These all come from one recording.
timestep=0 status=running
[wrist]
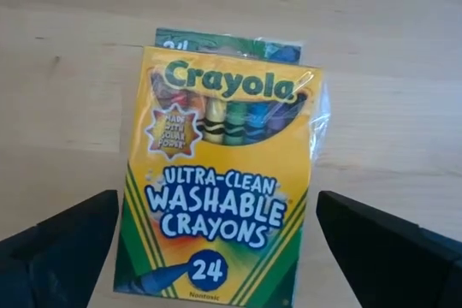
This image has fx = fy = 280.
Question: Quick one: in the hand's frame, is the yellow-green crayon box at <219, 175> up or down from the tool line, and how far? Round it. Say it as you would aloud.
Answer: Up: one centimetre.

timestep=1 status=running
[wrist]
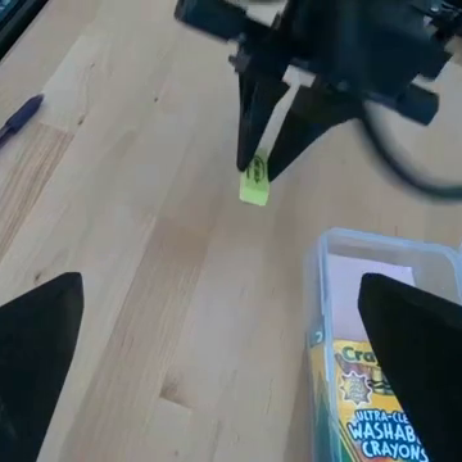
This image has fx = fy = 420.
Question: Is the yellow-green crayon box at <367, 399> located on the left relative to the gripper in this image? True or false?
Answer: False.

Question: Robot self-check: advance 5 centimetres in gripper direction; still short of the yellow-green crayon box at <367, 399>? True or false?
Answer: True.

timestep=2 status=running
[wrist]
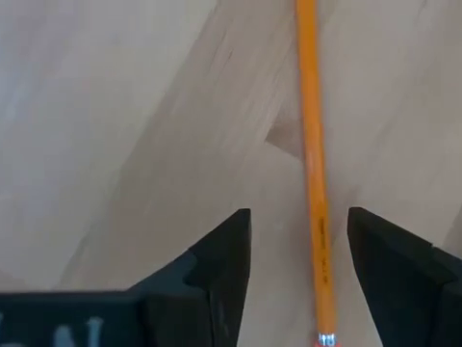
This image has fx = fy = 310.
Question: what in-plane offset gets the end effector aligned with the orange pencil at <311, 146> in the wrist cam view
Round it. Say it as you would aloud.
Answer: Right: one centimetre, up: two centimetres.

